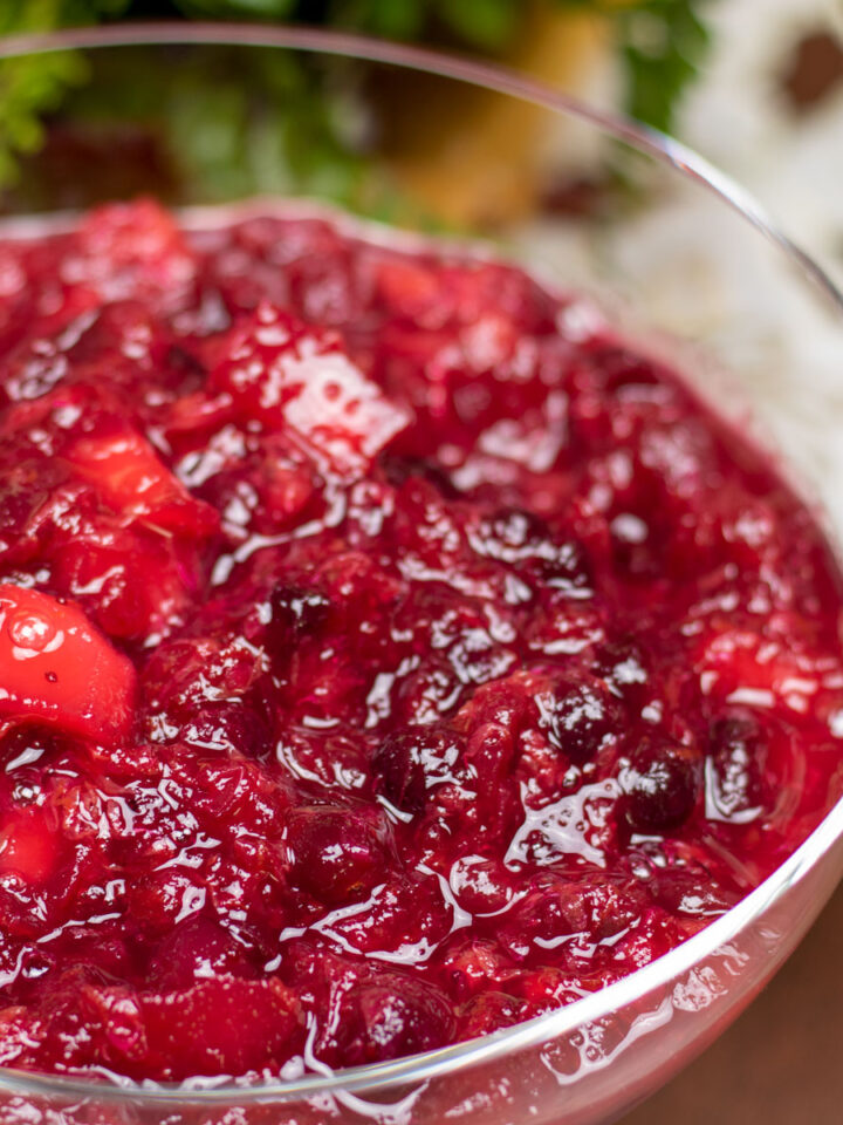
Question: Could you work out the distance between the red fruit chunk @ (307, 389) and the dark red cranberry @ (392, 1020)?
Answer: 3.7 in

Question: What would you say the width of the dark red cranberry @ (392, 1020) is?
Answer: 0.5 in

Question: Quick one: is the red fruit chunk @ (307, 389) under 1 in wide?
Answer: yep

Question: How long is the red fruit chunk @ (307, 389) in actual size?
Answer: 1.0 in

